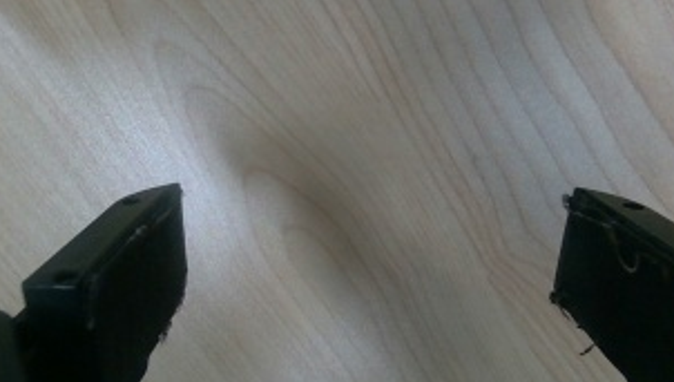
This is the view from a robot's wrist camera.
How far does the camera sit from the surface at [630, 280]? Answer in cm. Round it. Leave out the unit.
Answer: 8
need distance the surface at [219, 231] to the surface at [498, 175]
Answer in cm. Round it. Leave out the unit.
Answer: 9
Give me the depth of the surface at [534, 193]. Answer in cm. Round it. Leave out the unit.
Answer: 16
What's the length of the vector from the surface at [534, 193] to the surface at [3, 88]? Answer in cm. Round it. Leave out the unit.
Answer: 16
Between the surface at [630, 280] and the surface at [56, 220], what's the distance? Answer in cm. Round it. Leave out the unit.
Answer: 15
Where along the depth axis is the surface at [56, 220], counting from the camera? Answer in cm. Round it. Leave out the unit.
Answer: 15
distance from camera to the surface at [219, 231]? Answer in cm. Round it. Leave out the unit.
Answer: 15
